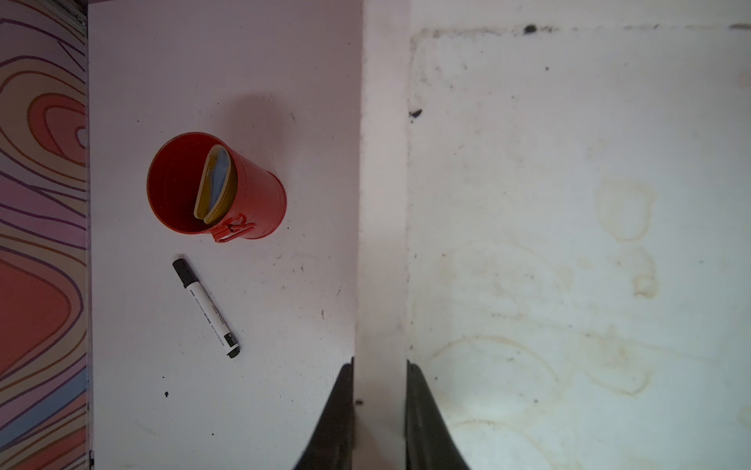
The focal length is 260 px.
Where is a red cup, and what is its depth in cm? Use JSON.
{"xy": [254, 217], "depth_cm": 29.3}
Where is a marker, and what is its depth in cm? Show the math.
Pixel: (191, 284)
Endpoints: (176, 260), (236, 355)
Size in pixels = √((236 - 176)² + (355 - 260)²) = 112 px
Physical size ≈ 14.8 cm
Depth = focal length × physical size / size in pixels = 260 × 14.8 / 112 = 34.4 cm
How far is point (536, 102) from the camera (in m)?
0.107
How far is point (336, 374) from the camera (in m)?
0.343
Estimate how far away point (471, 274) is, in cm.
10.4
